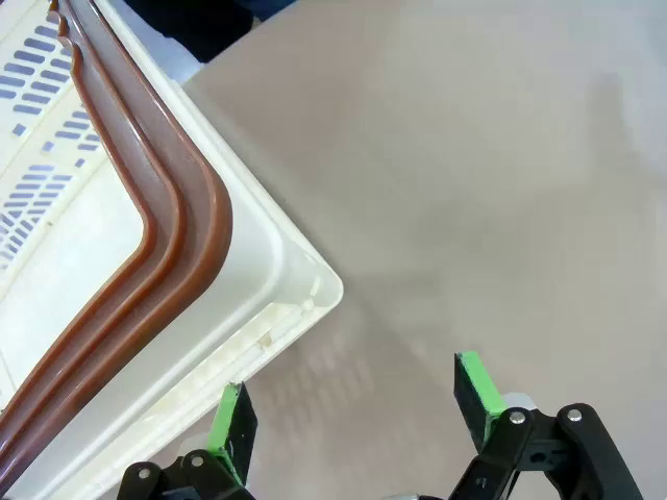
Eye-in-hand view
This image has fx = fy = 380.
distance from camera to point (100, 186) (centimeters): 30.7
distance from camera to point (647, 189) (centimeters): 24.1
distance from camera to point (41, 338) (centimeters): 29.6
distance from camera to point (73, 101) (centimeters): 23.0
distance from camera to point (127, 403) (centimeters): 9.5
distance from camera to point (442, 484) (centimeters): 23.5
